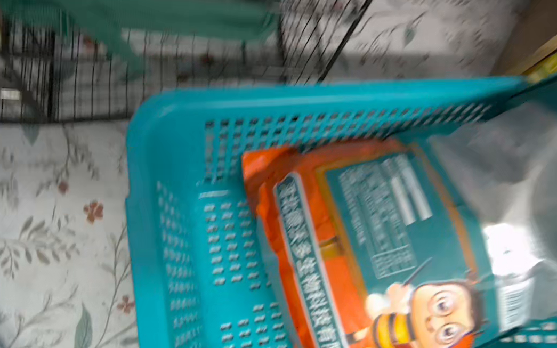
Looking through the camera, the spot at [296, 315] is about 9.6 inches away.
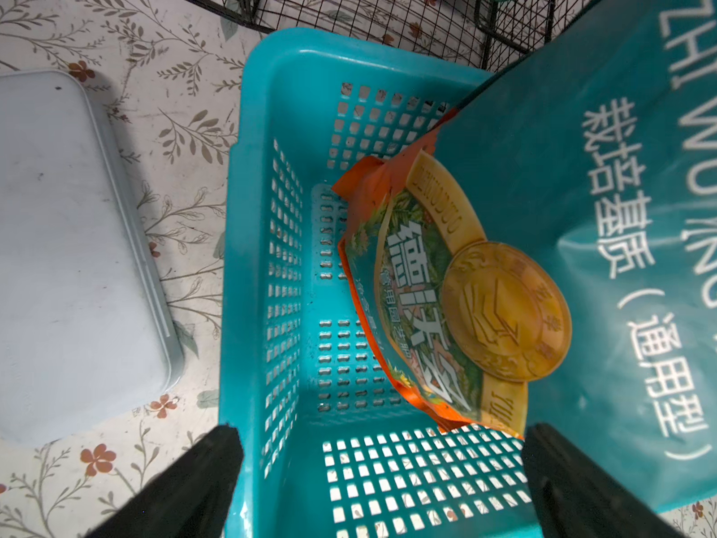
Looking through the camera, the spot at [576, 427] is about 3.9 inches away.
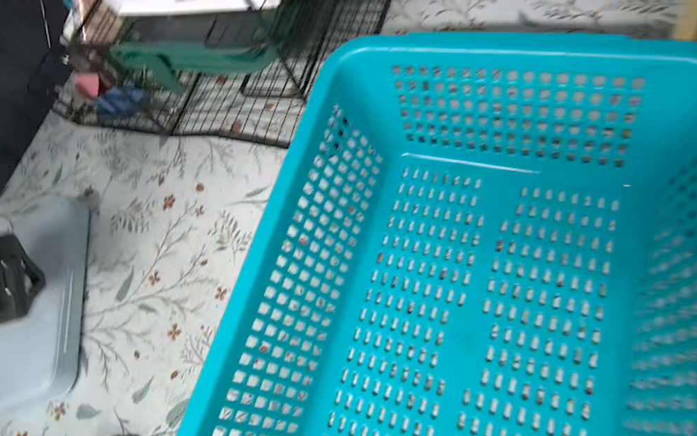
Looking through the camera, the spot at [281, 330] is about 13.0 inches away.
